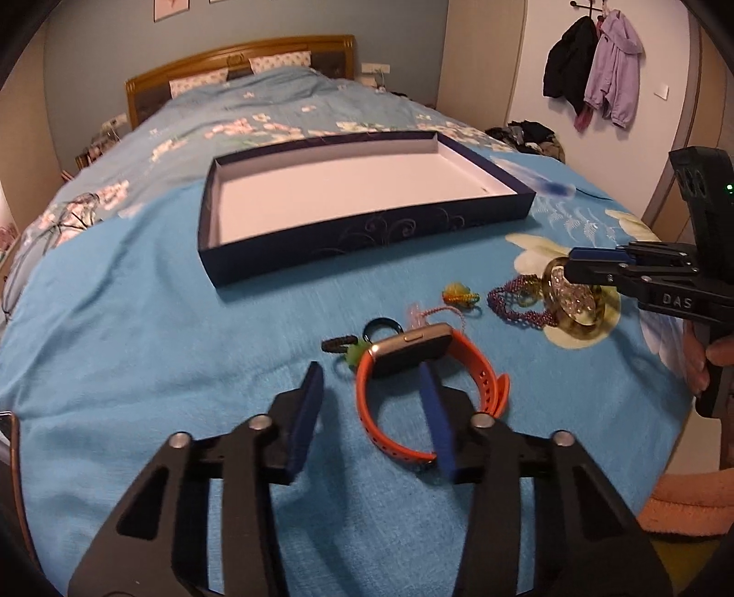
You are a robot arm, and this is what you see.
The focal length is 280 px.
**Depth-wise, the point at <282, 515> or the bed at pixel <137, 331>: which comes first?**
The point at <282, 515>

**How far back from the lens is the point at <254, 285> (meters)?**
0.173 m

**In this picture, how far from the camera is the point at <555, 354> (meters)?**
0.148 m

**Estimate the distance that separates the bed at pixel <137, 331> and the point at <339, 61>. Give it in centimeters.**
231.4 cm

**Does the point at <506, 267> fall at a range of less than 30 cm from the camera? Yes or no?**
Yes

